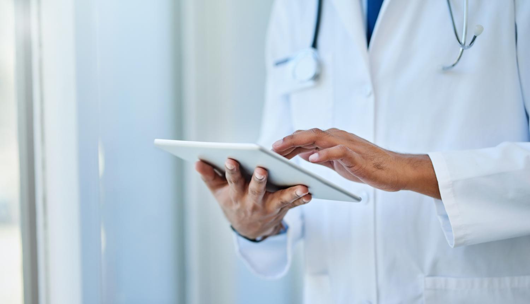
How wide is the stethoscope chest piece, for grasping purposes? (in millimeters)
42
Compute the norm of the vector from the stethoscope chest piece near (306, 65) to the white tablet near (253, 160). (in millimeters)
283
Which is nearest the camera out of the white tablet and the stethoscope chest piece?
white tablet
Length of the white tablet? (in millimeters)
216
